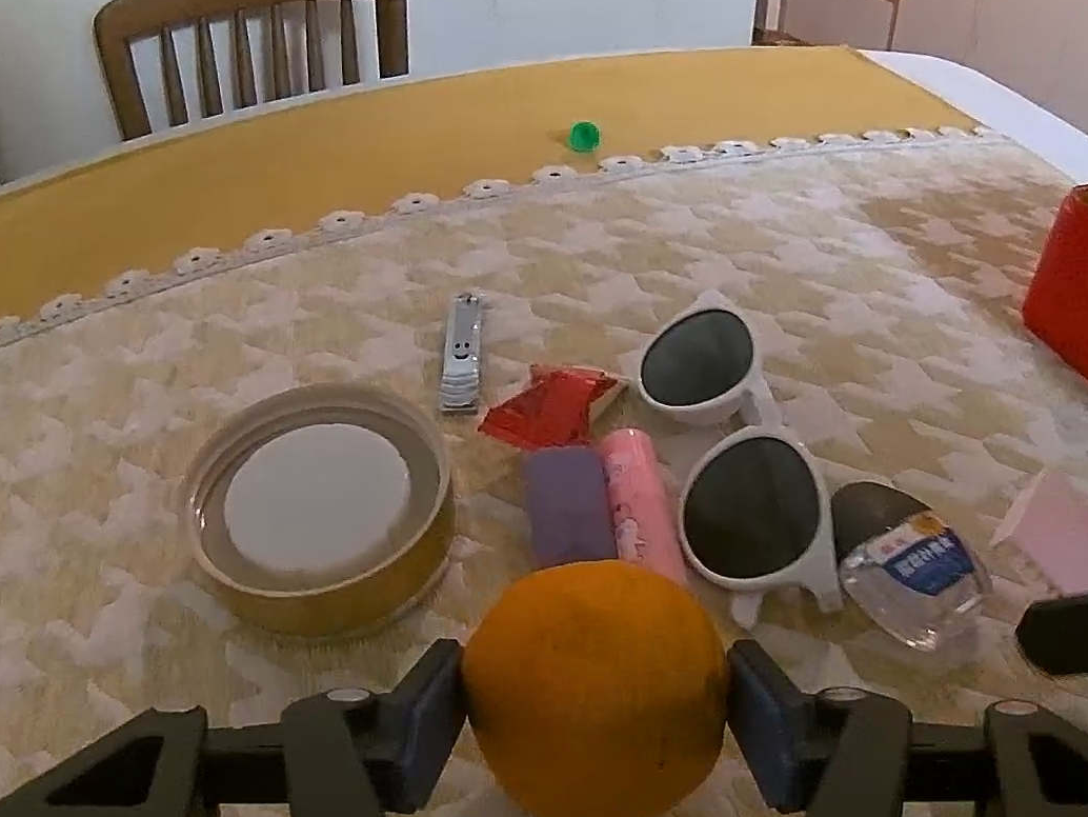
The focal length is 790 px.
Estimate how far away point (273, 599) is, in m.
0.18
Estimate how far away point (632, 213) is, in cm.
34.2
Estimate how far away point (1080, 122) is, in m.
1.76
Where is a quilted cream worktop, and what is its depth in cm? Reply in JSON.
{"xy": [868, 294], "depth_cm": 30.8}
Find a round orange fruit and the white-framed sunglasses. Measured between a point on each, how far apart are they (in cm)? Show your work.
Round orange fruit: at (595, 689), depth ≈ 12.5 cm
White-framed sunglasses: at (742, 452), depth ≈ 21.9 cm
Gap in the image plane ≈ 5.8 cm
Depth gap = 21.9 - 12.5 = 9.4 cm
Total distance = √(gap in the image plane² + depth gap²) = √(5.8² + 9.4²) = 11.0 cm
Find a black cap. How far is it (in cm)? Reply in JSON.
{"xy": [874, 514], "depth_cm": 21.0}
